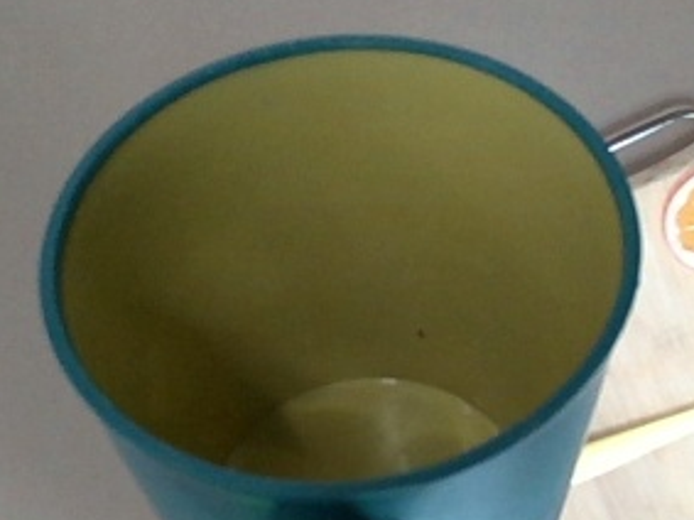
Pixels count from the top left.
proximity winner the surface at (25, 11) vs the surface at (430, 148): the surface at (430, 148)
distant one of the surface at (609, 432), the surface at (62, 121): the surface at (609, 432)
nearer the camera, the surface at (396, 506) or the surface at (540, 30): the surface at (396, 506)
